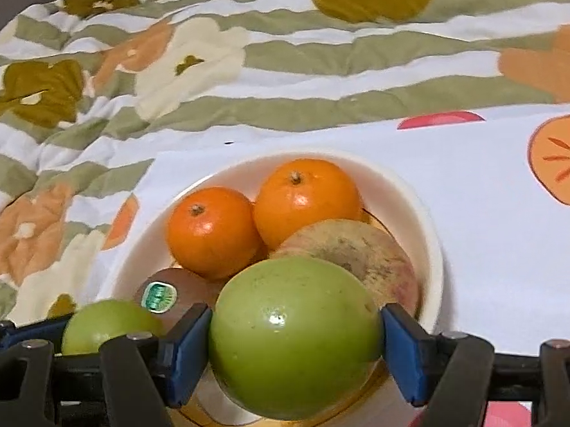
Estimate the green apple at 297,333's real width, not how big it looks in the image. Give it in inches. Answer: Approximately 1.9 inches.
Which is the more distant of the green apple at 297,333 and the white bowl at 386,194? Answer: The white bowl.
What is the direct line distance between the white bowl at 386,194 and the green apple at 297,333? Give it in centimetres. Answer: Approximately 16.6 centimetres.
